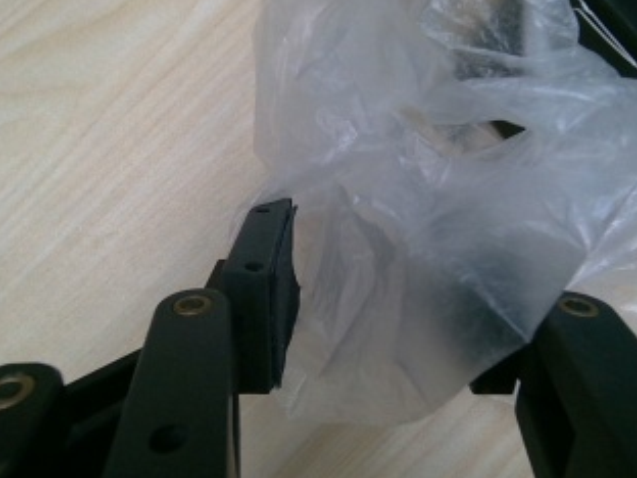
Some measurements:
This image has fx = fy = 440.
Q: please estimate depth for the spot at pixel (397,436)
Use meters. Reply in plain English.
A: Depth: 0.13 m.
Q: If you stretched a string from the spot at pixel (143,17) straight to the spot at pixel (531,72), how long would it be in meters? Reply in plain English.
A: About 0.13 m, straight-line.
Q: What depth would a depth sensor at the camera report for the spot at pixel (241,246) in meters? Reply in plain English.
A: 0.09 m, roughly.
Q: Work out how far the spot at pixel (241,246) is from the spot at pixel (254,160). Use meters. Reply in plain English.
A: ~0.06 m
